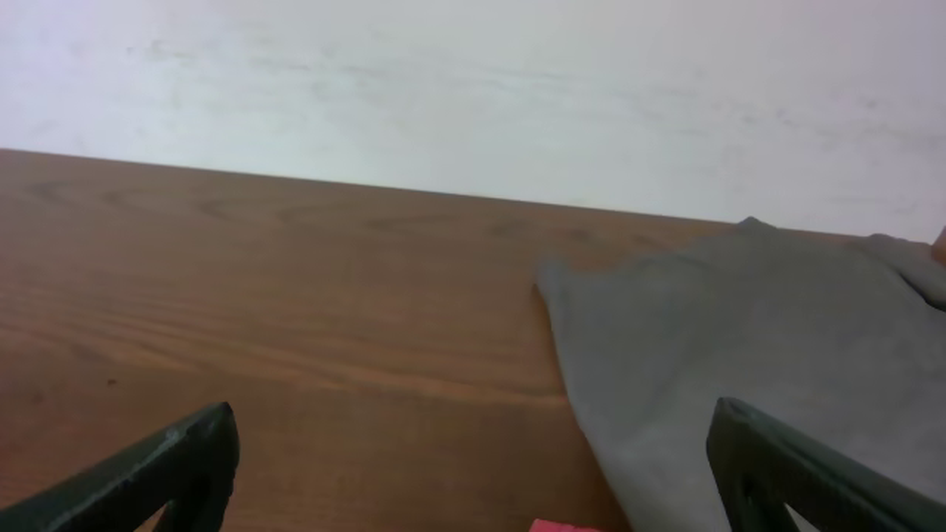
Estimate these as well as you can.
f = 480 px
Is the garment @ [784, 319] located at the right of the gripper, in this picture? Yes or no?
Answer:
yes
Compute the distance along the gripper's forward axis from the finger tips to the garment. (in mm)
Answer:
267
